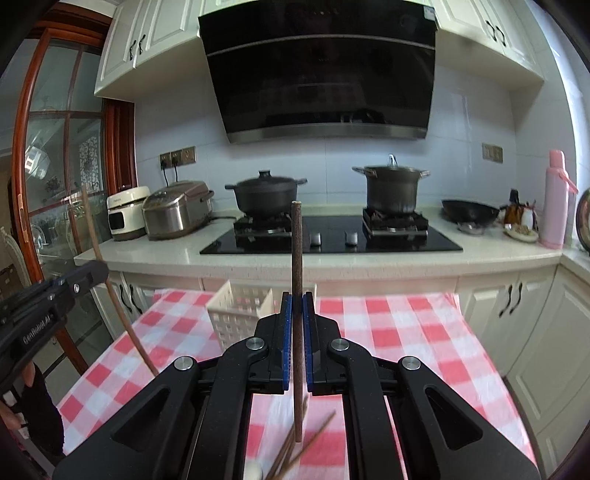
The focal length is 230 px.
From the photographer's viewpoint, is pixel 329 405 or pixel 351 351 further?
pixel 329 405

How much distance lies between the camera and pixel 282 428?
0.240 m

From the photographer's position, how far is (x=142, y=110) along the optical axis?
3.297 feet

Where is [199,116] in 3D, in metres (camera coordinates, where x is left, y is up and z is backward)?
(0.517, 0.682, -0.996)

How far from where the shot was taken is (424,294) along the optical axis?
1.730 ft

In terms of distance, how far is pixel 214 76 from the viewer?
0.692 m

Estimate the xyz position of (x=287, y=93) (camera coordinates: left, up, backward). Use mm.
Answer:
(37, 594, -759)

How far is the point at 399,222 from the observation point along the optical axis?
701 mm

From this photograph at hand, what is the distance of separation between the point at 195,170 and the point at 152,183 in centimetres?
33.7

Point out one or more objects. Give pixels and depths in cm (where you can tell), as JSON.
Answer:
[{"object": "wok", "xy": [469, 212], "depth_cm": 75.9}, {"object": "red-checked tablecloth", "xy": [387, 325], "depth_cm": 43.9}, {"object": "white perforated basket", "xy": [242, 314], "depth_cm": 28.5}, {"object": "darker chopstick", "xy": [296, 259], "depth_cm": 11.7}, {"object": "pink flask", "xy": [554, 199]}]

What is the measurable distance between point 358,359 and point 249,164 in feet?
3.638

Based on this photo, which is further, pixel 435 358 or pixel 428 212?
pixel 428 212

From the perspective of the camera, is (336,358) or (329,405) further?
(329,405)

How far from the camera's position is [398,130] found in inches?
32.64

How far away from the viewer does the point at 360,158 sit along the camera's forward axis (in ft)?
3.237

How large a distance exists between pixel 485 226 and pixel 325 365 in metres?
0.997

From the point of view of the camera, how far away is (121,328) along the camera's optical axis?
79.2cm

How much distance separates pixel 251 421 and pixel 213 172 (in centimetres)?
111.5
